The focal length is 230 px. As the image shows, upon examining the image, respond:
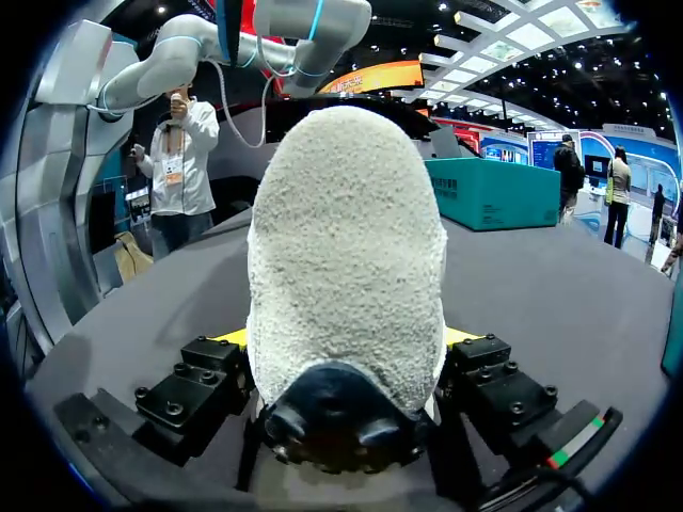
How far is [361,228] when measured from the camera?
0.207 feet

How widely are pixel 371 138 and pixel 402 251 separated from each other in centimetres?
3.7

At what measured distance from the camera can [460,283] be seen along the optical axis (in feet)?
0.709

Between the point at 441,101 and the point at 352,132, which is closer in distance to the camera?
the point at 352,132

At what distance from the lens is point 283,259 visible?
62mm

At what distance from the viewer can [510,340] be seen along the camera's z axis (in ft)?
0.405

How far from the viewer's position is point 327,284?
59mm

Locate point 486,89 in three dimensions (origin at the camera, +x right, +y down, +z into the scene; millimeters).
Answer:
(4065, -4569, 4444)

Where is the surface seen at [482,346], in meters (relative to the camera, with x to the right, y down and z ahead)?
(0.053, 0.039, 0.070)

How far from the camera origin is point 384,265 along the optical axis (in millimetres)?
61

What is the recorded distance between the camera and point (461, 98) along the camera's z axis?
16.726ft

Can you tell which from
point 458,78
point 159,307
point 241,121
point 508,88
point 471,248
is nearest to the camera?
point 159,307

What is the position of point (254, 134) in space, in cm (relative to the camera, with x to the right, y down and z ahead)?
(-111.6, -135.0, 235.5)

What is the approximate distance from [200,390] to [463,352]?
3.50 inches

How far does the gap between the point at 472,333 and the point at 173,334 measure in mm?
249

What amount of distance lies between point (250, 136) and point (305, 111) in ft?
2.419

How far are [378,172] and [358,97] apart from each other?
2849mm

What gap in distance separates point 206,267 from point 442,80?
24.171 ft

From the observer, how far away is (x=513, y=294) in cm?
17.7

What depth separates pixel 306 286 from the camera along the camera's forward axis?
0.060 m

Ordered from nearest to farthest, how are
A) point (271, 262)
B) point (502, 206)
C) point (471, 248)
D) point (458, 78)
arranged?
point (271, 262) < point (471, 248) < point (502, 206) < point (458, 78)

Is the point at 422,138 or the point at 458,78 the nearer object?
the point at 422,138

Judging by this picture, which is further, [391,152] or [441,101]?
[441,101]
